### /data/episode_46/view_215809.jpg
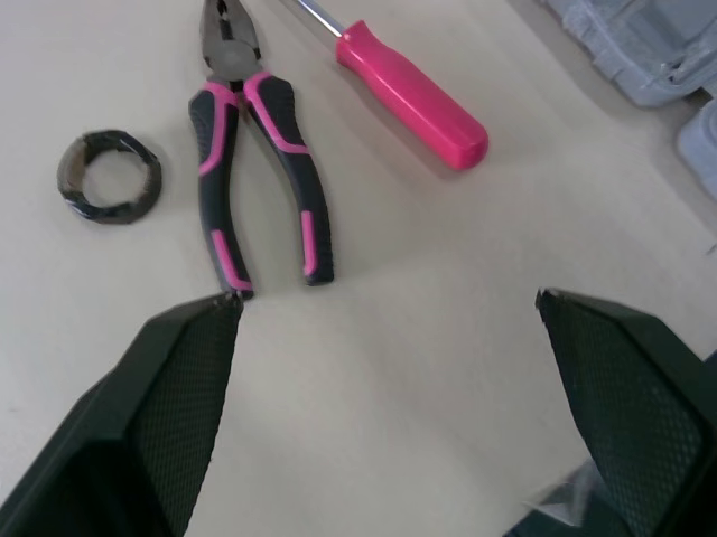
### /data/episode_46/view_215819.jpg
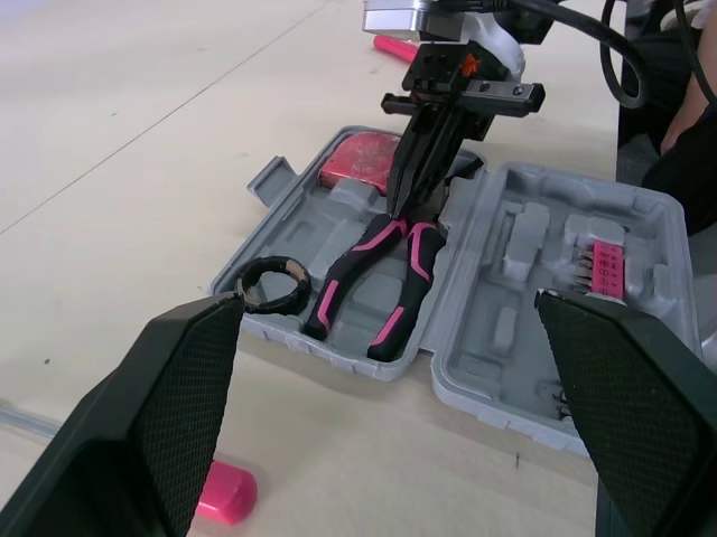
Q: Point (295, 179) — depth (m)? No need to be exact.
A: 0.31 m
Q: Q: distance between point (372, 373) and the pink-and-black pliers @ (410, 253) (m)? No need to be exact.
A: 0.08 m
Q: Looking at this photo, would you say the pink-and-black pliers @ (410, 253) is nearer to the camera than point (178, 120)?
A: Yep
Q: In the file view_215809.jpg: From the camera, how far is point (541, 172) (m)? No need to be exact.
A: 0.21 m
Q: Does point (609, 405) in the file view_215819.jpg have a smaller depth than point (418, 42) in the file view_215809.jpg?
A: Yep
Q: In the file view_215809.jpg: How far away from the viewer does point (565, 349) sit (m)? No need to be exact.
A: 0.09 m
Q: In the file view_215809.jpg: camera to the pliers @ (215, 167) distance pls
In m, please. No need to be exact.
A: 0.19 m
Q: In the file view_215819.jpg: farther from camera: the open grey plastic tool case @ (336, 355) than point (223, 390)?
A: Yep
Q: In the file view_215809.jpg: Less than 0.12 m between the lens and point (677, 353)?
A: Yep
